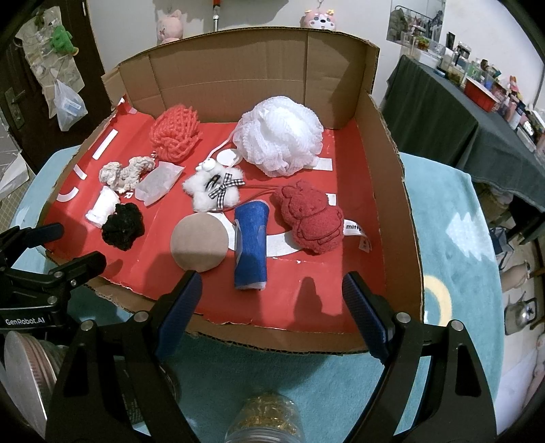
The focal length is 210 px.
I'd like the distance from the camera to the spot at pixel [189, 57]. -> Roughly 7.7 inches.
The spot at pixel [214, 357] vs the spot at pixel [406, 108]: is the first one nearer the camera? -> Yes.
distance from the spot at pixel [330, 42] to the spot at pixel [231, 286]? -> Roughly 10.4 inches.
